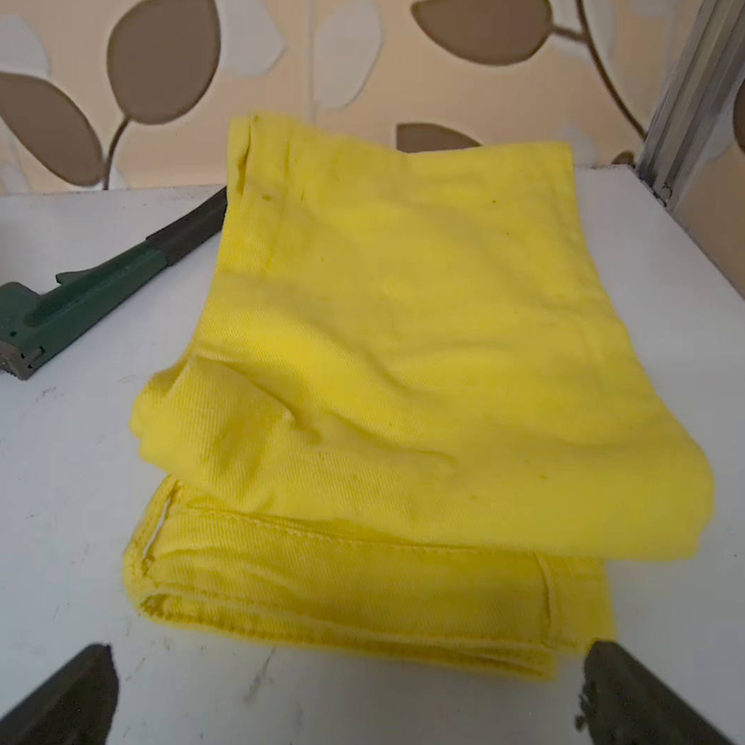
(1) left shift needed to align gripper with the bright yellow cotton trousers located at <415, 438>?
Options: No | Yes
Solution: No
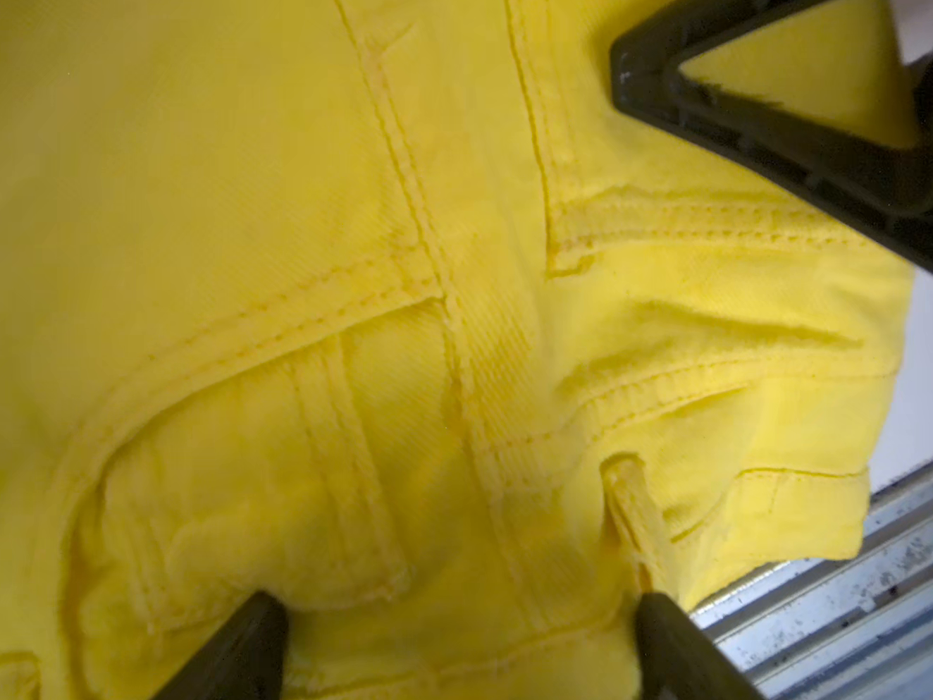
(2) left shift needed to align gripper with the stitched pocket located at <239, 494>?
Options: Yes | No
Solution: Yes
